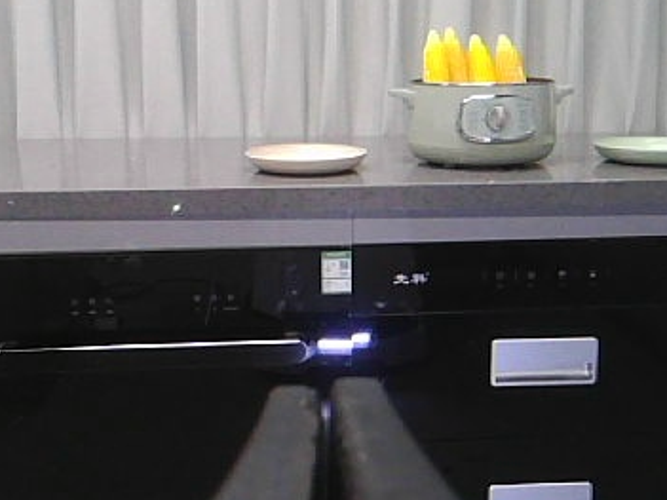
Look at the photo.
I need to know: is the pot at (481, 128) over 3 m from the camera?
No
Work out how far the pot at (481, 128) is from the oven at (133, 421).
In the real scene, the pot at (481, 128) and the oven at (133, 421) are separated by 0.69 m, point to point.
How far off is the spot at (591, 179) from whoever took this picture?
The spot at (591, 179) appears at a camera distance of 1.37 m.
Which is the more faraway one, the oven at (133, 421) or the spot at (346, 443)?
Of the pair the oven at (133, 421) and the spot at (346, 443), the one farther out is the oven at (133, 421).
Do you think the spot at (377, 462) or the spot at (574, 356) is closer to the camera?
Weighing the spot at (377, 462) against the spot at (574, 356) for camera distance, the nearer is the spot at (377, 462).
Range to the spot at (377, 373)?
The spot at (377, 373) has a depth from the camera of 1.37 m.
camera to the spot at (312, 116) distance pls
Seen from the camera, the spot at (312, 116) lies at a depth of 1.97 m.
